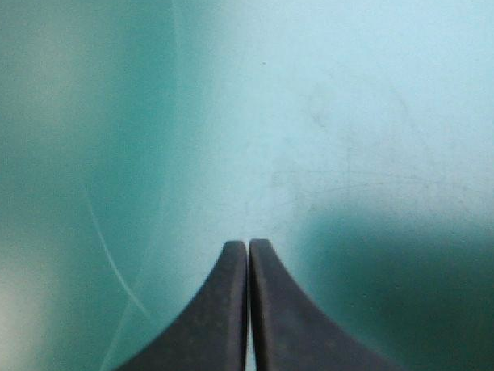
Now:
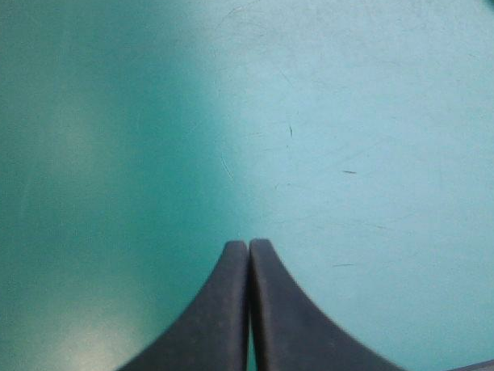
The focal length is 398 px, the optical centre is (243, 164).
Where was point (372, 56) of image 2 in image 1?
out of view
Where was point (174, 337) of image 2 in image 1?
on the gripper
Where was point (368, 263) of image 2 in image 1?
out of view
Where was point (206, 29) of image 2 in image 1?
hidden
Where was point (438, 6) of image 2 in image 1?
out of view
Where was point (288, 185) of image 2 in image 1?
out of view
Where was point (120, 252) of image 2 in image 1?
out of view
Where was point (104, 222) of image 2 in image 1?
out of view
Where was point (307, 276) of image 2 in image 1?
out of view
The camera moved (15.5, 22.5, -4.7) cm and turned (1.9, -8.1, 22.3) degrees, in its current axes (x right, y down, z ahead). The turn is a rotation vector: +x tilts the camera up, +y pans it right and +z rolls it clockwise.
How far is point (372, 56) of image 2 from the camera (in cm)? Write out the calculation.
Match in image 1: out of view, so can't triangulate
Estimated depth ≈ 31.0 cm
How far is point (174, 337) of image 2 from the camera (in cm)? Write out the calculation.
Match in image 1: it moves with the camera, so can't triangulate
Estimated depth ≈ 7.0 cm
